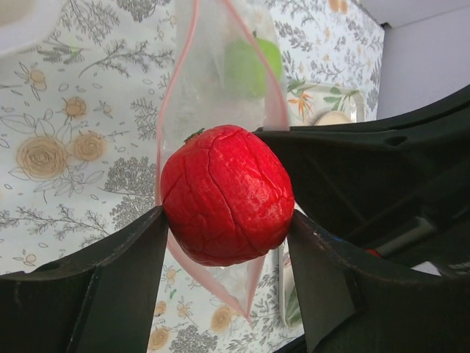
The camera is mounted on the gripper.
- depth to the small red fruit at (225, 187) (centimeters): 12.0
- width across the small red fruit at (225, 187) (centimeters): 5.9
